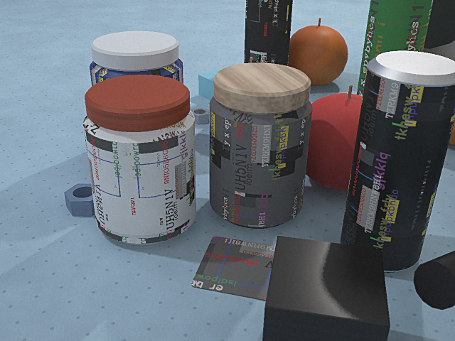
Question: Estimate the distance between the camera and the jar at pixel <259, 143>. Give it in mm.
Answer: 332 mm

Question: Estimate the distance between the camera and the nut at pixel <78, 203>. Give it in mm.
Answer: 376 mm

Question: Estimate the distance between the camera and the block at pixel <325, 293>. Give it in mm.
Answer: 236 mm

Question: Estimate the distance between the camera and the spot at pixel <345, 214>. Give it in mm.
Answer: 337 mm

